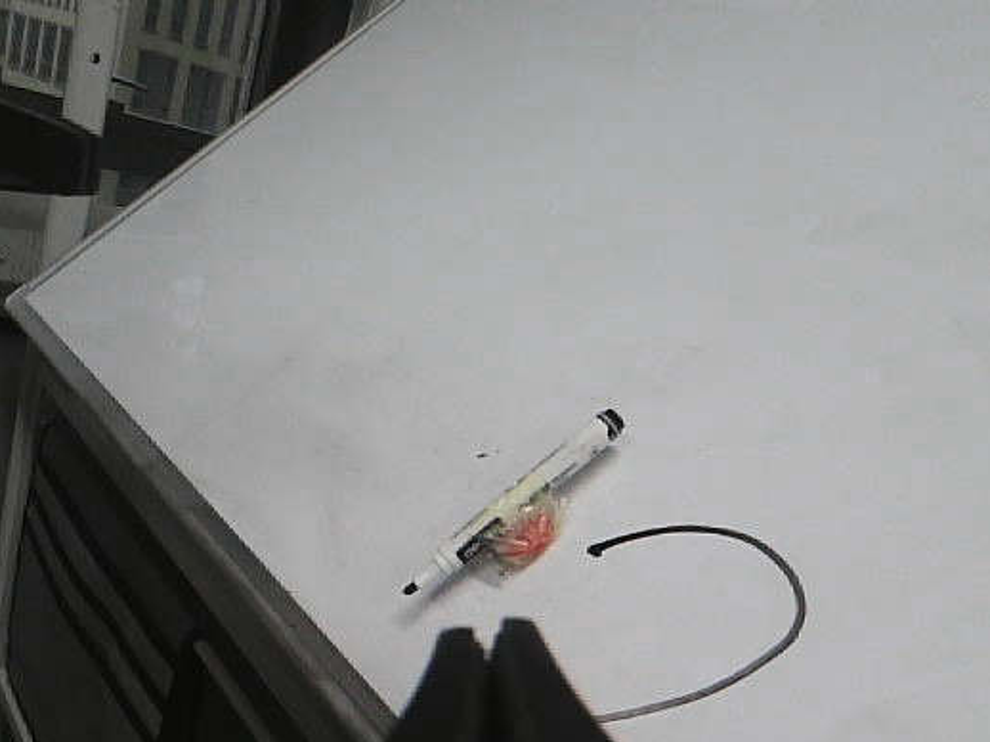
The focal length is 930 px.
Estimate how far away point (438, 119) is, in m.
0.795
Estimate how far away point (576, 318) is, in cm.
55.9
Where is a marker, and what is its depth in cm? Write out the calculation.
Location: (570, 458)
Endpoints: (404, 594), (618, 418)
Size in pixels = √((618 - 404)² + (594 - 418)²) = 277 px
True size ≈ 13.7 cm
Depth = focal length × true size / size in pixels = 930 × 13.7 / 277 = 46.0 cm
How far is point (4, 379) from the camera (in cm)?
100.5
